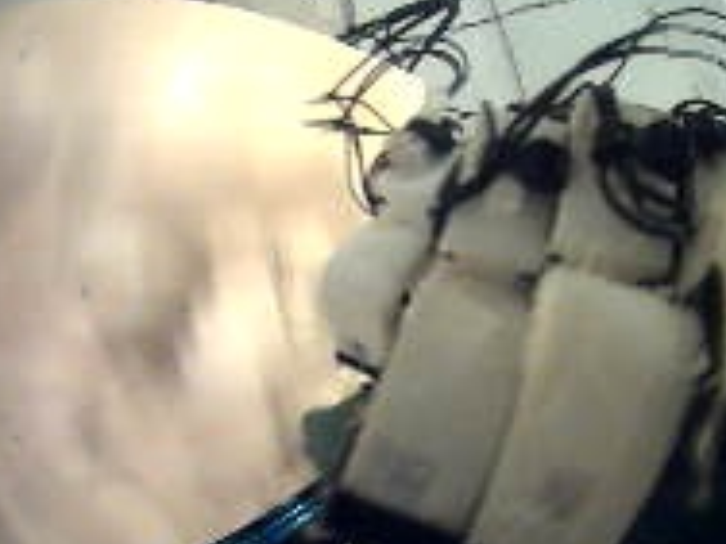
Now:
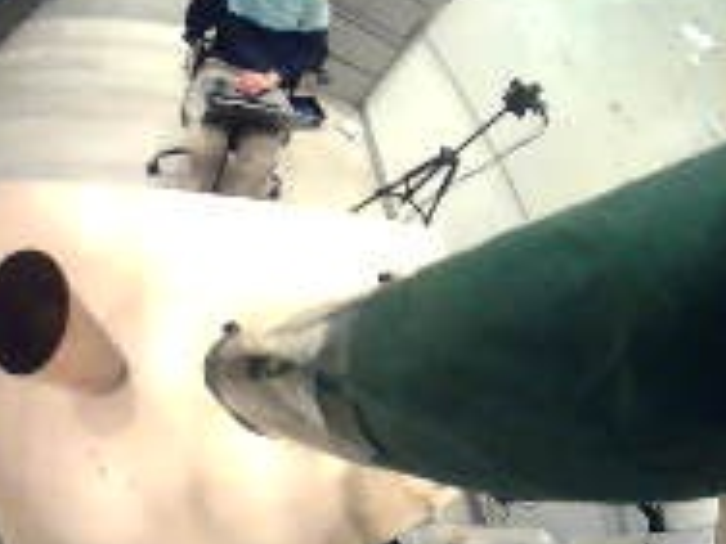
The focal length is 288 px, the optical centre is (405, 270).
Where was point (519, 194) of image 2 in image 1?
[518, 71]
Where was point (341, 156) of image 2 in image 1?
[306, 1]
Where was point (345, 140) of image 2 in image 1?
out of view
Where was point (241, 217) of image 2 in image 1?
[154, 16]
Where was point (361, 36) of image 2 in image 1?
out of view
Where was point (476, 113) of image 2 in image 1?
out of view
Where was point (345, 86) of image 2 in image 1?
out of view
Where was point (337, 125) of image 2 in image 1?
out of view
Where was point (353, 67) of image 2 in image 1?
out of view
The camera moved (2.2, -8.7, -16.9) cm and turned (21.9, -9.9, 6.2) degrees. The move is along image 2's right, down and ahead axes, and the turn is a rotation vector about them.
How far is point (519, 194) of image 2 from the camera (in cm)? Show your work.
In image 1: (518, 71)
Lens distortion: too large to triangulate
Depth ≈ 125.0 cm
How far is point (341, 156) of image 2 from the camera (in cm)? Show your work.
In image 1: (306, 1)
Lens distortion: too large to triangulate
Depth ≈ 197.6 cm
